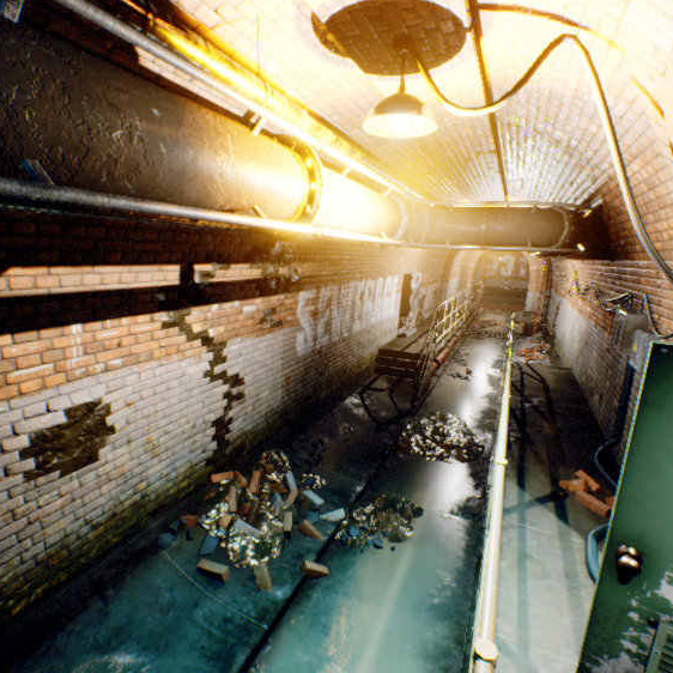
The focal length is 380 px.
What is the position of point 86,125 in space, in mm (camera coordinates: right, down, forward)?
(-723, -611, 1159)

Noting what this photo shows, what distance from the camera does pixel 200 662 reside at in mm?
3090

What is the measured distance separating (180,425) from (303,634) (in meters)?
2.36

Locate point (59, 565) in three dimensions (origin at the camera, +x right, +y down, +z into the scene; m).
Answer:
(-2.26, 1.88, 3.16)

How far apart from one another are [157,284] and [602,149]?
4.18m

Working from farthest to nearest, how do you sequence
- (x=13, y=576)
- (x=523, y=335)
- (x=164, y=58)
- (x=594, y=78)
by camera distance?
(x=523, y=335) > (x=13, y=576) > (x=594, y=78) > (x=164, y=58)

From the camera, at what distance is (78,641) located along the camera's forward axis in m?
3.01

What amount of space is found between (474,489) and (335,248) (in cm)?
449

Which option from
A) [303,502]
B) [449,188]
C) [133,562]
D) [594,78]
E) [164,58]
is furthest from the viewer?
[449,188]

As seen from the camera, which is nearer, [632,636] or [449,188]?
[632,636]

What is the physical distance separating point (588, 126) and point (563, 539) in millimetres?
3585

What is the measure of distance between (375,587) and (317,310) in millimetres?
4204

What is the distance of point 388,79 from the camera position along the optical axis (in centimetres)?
300

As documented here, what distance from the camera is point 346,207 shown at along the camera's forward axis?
2860 mm

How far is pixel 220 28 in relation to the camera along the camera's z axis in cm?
233

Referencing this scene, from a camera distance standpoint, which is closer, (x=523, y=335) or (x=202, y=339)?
(x=202, y=339)

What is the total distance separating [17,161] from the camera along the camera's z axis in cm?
107

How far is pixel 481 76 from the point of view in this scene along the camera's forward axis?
2.93 m

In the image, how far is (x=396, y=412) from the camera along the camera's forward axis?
8178 mm

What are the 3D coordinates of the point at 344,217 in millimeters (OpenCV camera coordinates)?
(63, -889, 2904)

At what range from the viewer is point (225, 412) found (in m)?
4.78

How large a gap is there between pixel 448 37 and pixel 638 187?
7.33 ft

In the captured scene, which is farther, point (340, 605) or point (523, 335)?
point (523, 335)
